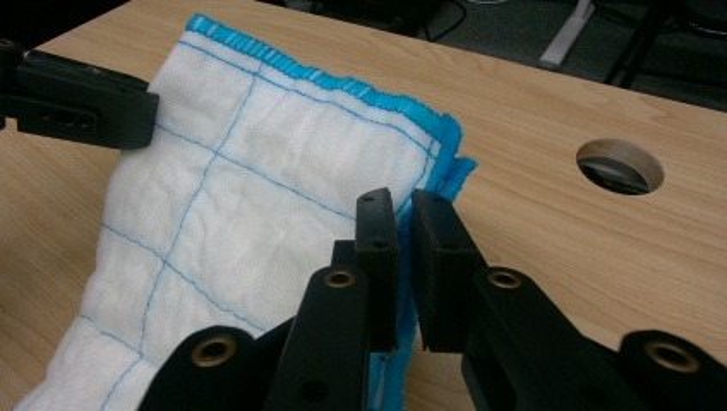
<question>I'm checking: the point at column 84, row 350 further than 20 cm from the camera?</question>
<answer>Nope</answer>
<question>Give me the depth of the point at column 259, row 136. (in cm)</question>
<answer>12.2 cm</answer>
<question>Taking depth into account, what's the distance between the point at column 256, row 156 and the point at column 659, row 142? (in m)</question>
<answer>0.264 m</answer>
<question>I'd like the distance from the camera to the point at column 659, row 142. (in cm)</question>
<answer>24.5 cm</answer>
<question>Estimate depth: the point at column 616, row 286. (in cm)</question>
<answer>18.7 cm</answer>
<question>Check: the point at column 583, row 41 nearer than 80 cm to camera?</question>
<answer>Nope</answer>
